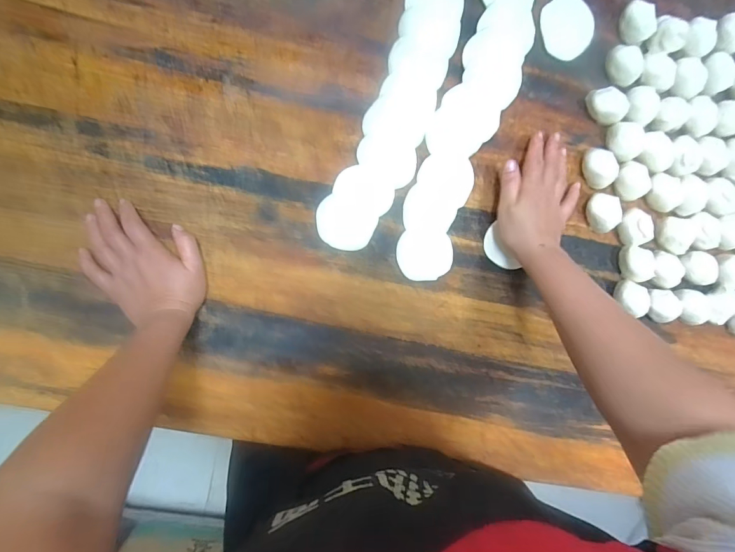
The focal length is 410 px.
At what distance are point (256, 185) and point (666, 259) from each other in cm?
51.7

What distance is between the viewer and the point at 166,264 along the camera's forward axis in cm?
43.5

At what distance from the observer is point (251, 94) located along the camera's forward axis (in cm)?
46.5

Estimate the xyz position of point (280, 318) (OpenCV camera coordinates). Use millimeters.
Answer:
(-103, 51, 482)

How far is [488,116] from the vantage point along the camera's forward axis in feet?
1.594

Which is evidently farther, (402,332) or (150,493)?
(150,493)

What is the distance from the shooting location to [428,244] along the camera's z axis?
49.5 centimetres

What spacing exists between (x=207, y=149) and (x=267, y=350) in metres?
0.242

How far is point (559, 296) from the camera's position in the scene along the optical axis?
398 millimetres

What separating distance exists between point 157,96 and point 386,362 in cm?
40.4

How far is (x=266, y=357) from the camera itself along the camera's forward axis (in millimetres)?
481

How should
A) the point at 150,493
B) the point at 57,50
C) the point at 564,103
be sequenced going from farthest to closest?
the point at 150,493 > the point at 564,103 > the point at 57,50

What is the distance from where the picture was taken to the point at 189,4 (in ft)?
1.480

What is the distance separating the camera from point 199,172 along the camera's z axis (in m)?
0.461

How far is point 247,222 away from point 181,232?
7.1 cm

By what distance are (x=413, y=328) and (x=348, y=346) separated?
0.273 ft

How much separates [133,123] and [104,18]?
113 millimetres

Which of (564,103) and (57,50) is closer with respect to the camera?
(57,50)

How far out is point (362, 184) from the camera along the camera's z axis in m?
0.478

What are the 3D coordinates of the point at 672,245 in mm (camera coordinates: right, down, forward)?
(393, -40, 522)

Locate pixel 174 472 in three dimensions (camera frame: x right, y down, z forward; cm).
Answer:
(-63.4, 64.7, 133.2)

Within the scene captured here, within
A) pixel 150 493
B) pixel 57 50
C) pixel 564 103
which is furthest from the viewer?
pixel 150 493

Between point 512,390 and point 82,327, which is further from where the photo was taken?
point 512,390
